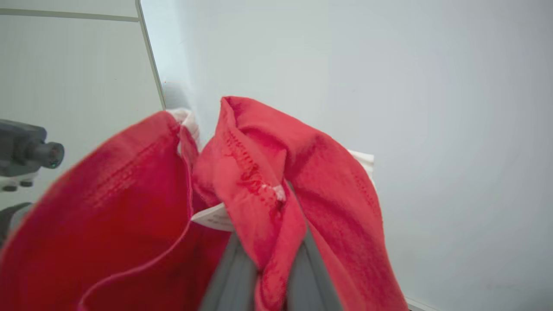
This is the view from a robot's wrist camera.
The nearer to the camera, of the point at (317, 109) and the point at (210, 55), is the point at (317, 109).
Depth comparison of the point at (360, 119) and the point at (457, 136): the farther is the point at (360, 119).
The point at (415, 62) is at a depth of 37.1cm.
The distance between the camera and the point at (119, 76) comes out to 42.5cm.
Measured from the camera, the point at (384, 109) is 43.5cm away.
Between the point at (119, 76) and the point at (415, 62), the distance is 57.6cm.
